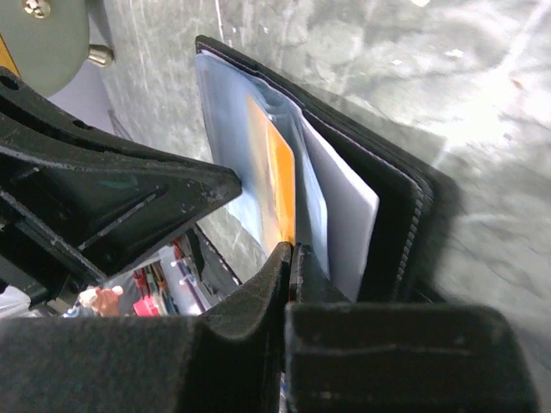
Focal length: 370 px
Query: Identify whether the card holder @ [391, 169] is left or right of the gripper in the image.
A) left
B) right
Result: B
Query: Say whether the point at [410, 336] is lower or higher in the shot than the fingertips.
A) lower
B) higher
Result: A
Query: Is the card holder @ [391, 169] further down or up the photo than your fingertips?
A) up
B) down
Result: A
